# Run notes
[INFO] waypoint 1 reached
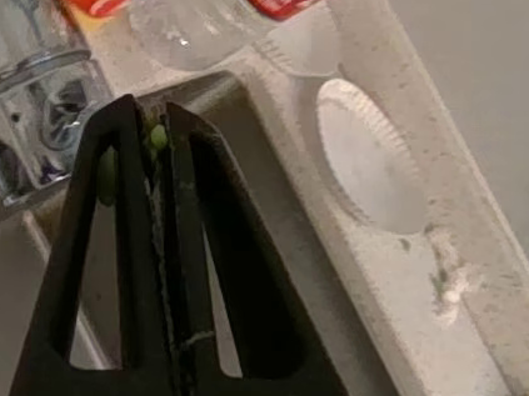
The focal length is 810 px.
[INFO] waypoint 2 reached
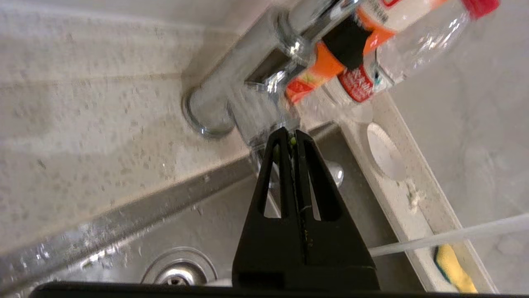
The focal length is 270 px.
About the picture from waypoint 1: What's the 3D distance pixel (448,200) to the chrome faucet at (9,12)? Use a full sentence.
Pixel (448,200) and the chrome faucet at (9,12) are 40.7 cm apart.
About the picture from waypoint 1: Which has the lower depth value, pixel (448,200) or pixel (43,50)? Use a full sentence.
Between pixel (448,200) and pixel (43,50), the one closer to the camera is pixel (43,50).
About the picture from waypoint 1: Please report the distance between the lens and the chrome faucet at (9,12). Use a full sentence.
The distance from the camera to the chrome faucet at (9,12) is 21.2 cm.
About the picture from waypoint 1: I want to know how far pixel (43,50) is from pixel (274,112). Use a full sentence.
The Euclidean distance from pixel (43,50) to pixel (274,112) measures 28.0 cm.
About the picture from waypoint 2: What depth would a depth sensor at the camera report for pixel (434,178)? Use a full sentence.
Seen from the camera, pixel (434,178) lies at a depth of 46.6 cm.
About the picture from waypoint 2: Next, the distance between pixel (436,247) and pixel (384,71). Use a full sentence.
The direct distance between pixel (436,247) and pixel (384,71) works out to 35.4 cm.
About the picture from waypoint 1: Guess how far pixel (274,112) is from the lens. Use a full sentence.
Relative to the camera, pixel (274,112) sits at a depth of 48.5 cm.
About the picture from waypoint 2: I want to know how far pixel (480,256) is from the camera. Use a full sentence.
The depth of pixel (480,256) is 45.4 cm.
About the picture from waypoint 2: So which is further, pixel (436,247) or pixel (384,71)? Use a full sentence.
Ranking pixel (436,247) and pixel (384,71) by depth, the farther comes out as pixel (436,247).
